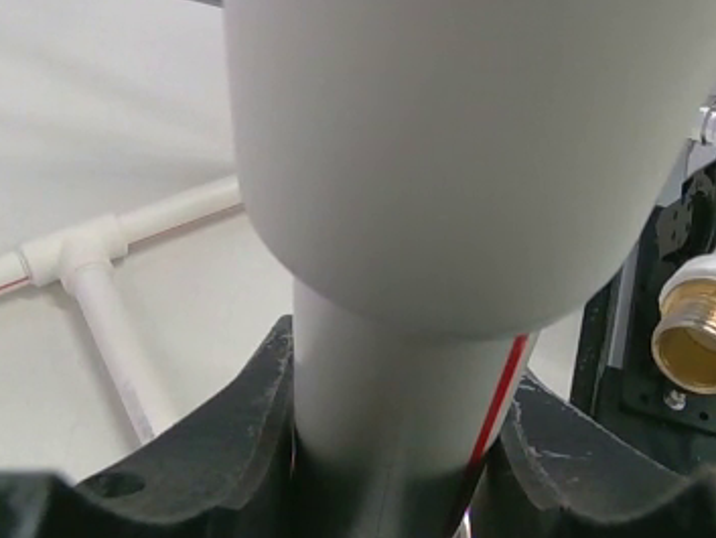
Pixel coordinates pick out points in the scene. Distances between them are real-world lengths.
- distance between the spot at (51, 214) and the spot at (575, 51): 631 mm
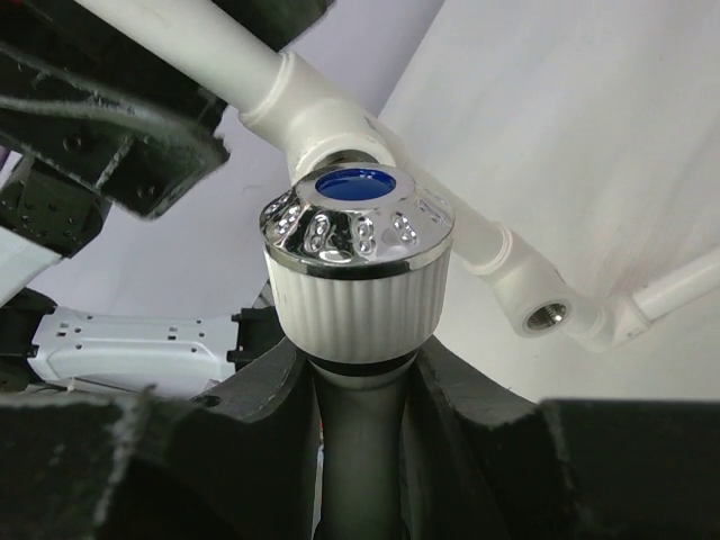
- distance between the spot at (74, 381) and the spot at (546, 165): 536 mm
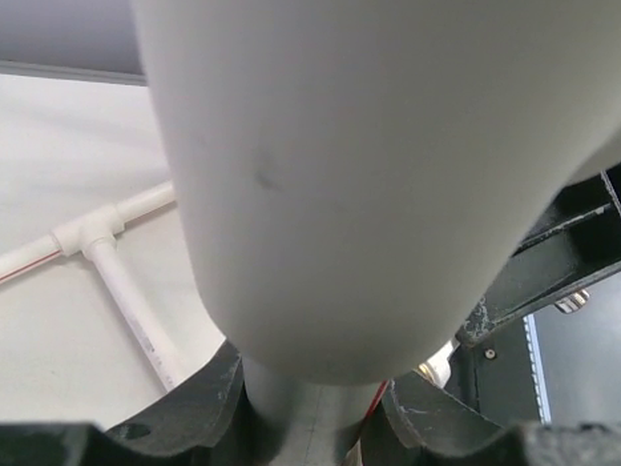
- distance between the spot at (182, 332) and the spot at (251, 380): 435 mm
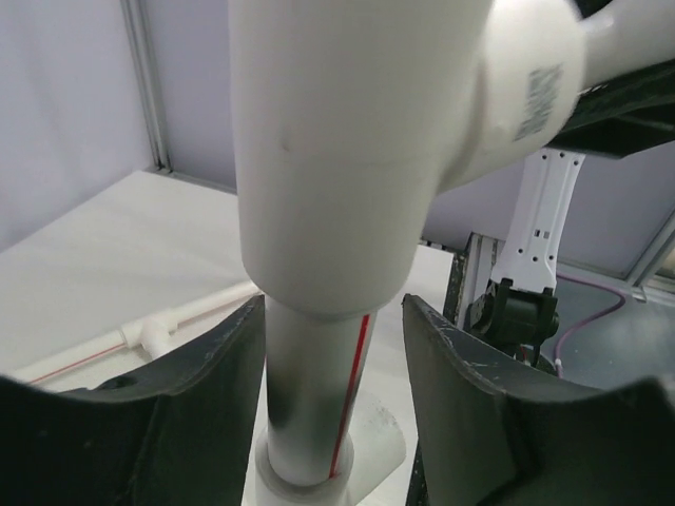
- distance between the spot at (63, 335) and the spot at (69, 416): 608 mm
